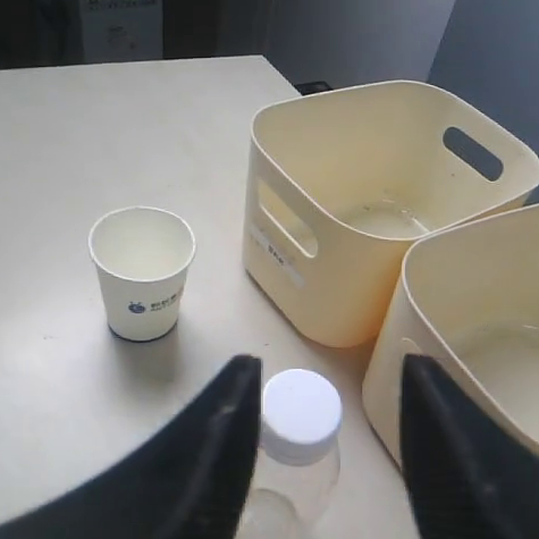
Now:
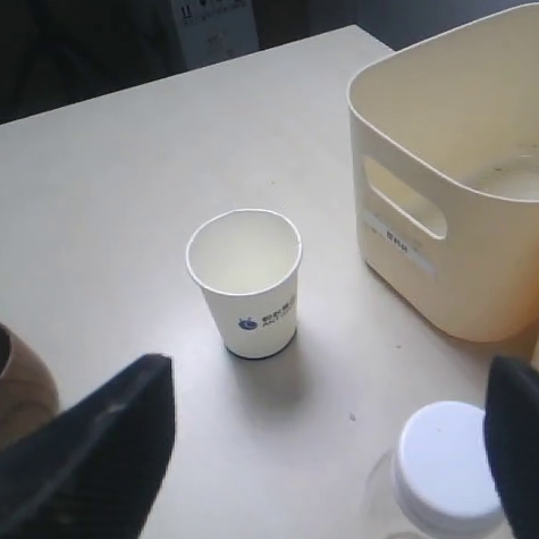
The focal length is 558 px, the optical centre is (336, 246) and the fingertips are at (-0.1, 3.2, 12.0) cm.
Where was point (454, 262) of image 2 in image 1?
[319, 278]
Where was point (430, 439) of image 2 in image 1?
[288, 394]
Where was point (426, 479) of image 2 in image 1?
[282, 420]
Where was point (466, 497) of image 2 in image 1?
[311, 431]
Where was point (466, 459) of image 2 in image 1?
[313, 408]
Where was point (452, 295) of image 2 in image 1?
[315, 305]
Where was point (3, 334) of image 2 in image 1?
out of view
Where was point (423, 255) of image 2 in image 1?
[296, 269]
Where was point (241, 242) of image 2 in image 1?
[139, 235]
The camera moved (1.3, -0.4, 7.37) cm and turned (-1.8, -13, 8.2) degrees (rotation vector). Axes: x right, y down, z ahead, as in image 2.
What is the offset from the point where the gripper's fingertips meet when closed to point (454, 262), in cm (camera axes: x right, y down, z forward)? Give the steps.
Match in image 1: (319, 278)
Lens distortion: small
With the camera's turn undone = (319, 278) rotated by (1.8, 13, -8.2) degrees = (450, 254)
Disparity in y = 254 − 262 = -8 px, too small to triangulate
Depth ≈ 33.7 cm
Right of the camera = (x − centre x) × depth ÷ focal length = (454 − 336) × 33.7 ÷ 558 = 7.1 cm
Down from the camera = (y − centre y) × depth ÷ focal length = (262 − 246) × 33.7 ÷ 558 = 1.0 cm
From the fingertips = (right, down, depth) − fingertips = (7.1, 1.0, 33.7) − (-0.1, 3.2, 12.0) = (7.2, -2.2, 21.7) cm
Would closing now pinch that exact spot? no
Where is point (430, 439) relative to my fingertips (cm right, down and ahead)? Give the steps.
Match in image 1: (288, 394)
Lens distortion: small
With the camera's turn undone = (288, 394) rotated by (1.8, 13, -8.2) degrees = (435, 373)
Disparity in y = 373 − 439 = -66 px
Pixels from centre = 373 − 246 = 127 px
Depth = (focal length × move down − pixels from centre × move ahead) ÷ disparity = (558 × (-0.4) − 127 × 7.37) ÷ (-66) = (-223.2 − 935.99) ÷ (-66) = -1159.19 ÷ (-66) = 17.6 cm
Right of the camera = (x − centre x) × depth ÷ focal length = (430 − 336) × 17.6 ÷ 558 = 3.0 cm
Down from the camera = (y − centre y) × depth ÷ focal length = (439 − 246) × 17.6 ÷ 558 = 6.1 cm
From the fingertips = (right, down, depth) − fingertips = (3.0, 6.1, 17.6) − (-0.1, 3.2, 12.0) = (3.1, 2.9, 5.6) cm
Would closing now pinch that exact spot? no
